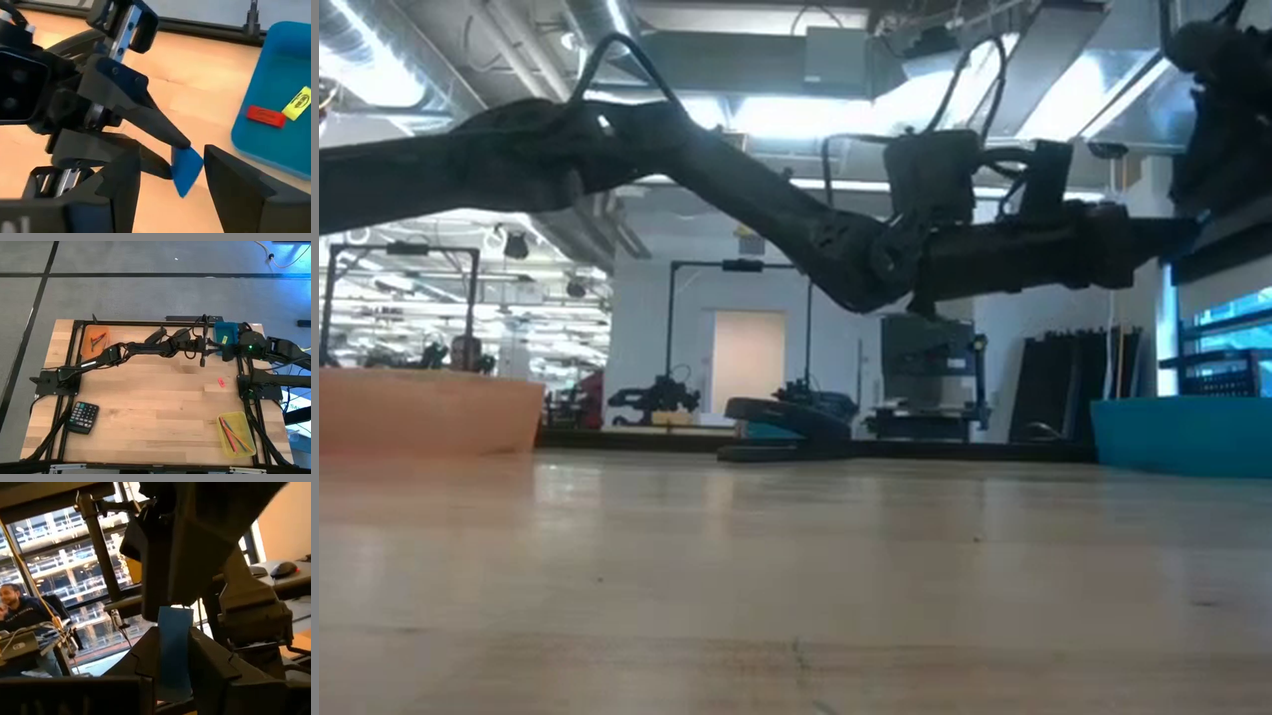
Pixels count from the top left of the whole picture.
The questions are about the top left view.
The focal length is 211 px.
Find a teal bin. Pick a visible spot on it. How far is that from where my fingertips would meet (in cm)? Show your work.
Where the fingertips would meet: at (176, 151), depth ≈ 10.9 cm
Teal bin: at (260, 146), depth ≈ 29.7 cm
Forward = object depth − fingertip depth = 29.7 − 10.9 = 18.8 cm
Right of the fingertips ≈ 13.8 cm
Down from the fingertips ≈ 2.4 cm
Distance = √(forward² + right² + down²) = √(18.8² + 13.8² + 2.4²) = 23.4 cm
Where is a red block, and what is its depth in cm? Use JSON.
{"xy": [265, 116], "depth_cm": 30.2}
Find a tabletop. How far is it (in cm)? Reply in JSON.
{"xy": [209, 97], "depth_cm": 34.2}
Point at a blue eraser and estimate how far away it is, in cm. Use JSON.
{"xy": [186, 169], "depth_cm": 11.6}
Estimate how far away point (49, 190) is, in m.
0.17
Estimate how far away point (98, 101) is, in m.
0.14
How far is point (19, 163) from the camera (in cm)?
41.6
